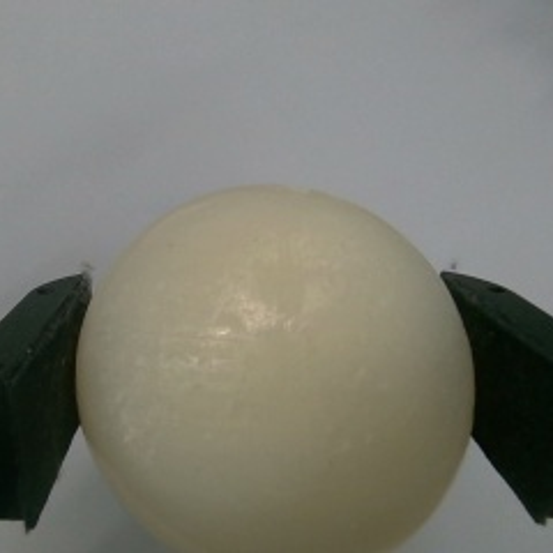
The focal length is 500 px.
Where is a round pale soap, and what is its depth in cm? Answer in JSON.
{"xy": [275, 365], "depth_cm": 6.9}
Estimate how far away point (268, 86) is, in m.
0.204
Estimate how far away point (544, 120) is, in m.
0.201
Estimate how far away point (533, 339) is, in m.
0.073
